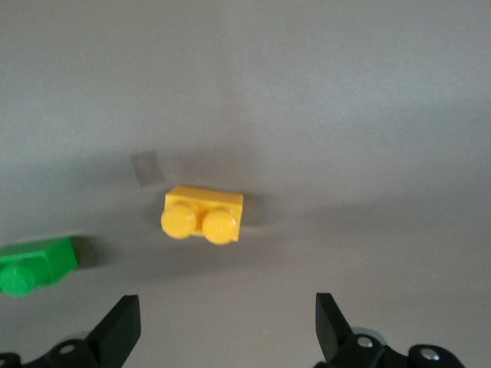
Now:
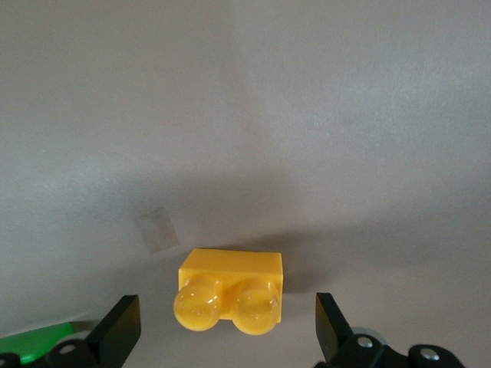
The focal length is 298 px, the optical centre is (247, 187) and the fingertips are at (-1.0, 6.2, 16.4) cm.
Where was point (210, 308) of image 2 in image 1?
[188, 222]
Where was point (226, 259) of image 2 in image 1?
[201, 193]
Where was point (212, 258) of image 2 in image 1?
[190, 191]
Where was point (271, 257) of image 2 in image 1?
[235, 196]
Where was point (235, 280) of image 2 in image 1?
[207, 207]
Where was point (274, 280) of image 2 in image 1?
[235, 208]
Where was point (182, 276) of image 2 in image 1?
[168, 200]
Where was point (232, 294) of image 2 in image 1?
[204, 216]
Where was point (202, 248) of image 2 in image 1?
[182, 185]
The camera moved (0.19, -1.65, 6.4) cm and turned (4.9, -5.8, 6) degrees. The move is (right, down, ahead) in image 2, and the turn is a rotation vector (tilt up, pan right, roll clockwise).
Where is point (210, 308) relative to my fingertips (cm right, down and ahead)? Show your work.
Match in image 1: (188, 222)
Lens distortion: small
Without the rotation = (188, 222) rotated by (-4.9, 5.8, -6) degrees = (223, 252)
Shift in y = 252 - 308 = -56 px
Pixels from centre = 252 - 187 = 65 px
Depth = (focal length * move down - pixels from centre * move ahead) / shift = (298 * (-1.65) - 65 * 6.4) / (-56) = (-491.7 - 416) / (-56) = -907.7 / (-56) = 16.2 cm
Right of the camera = (x - centre x) * depth / focal length = (210 - 247) * 16.2 / 298 = -2.0 cm
Down from the camera = (y - centre y) * depth / focal length = (308 - 187) * 16.2 / 298 = 6.6 cm
Offset = (right, down, depth) - fingertips = (-2.0, 6.6, 16.2) - (-1.0, 6.2, 16.4) = (-1.0, 0.4, -0.2) cm
If I closed now, would that point be between the fingertips? yes
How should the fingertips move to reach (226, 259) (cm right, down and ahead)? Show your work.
Match in image 1: (201, 193)
Lens distortion: small
Without the rotation = (201, 193) rotated by (-4.9, 5.8, -6) degrees = (233, 222)
Shift in y = 222 - 259 = -37 px
Pixels from centre = 222 - 187 = 35 px
Depth = (focal length * move down - pixels from centre * move ahead) / shift = (298 * (-1.65) - 35 * 6.4) / (-37) = (-491.7 - 224) / (-37) = -715.7 / (-37) = 19.3 cm
Right of the camera = (x - centre x) * depth / focal length = (226 - 247) * 19.3 / 298 = -1.4 cm
Down from the camera = (y - centre y) * depth / focal length = (259 - 187) * 19.3 / 298 = 4.7 cm
Offset = (right, down, depth) - fingertips = (-1.4, 4.7, 19.3) - (-1.0, 6.2, 16.4) = (-0.4, -1.5, 2.9) cm
If I closed now, would that point be between the fingertips? no
